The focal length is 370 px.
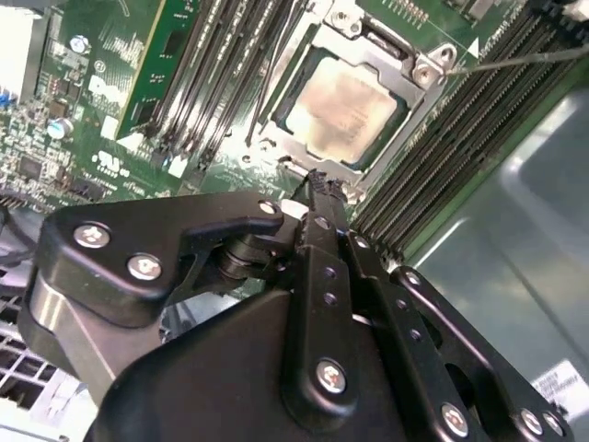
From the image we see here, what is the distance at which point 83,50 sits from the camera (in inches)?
6.58

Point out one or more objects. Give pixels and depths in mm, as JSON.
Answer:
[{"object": "cpu cover", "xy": [379, 52], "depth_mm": 163}, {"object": "thin metal rod", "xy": [515, 60], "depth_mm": 166}]

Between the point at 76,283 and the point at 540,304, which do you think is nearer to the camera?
the point at 76,283

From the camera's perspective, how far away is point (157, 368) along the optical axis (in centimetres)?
5.6

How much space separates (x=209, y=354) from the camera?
0.205 feet

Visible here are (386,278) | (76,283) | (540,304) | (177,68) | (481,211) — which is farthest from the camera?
(481,211)

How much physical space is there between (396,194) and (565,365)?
110mm

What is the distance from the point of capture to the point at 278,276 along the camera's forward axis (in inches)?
4.39

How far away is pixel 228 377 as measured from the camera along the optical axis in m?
0.060

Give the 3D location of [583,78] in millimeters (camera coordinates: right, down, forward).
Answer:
(138, -67, 171)

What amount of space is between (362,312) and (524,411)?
1.64 inches

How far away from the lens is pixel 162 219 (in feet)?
0.276

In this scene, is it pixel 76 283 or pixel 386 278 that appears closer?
pixel 76 283

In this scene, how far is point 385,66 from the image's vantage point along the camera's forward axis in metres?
0.166

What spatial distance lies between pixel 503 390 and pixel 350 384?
0.154ft

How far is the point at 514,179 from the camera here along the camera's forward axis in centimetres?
18.7

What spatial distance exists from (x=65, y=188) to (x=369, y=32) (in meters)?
0.183

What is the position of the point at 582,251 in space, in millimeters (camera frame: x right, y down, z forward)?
(112, 13, 140)
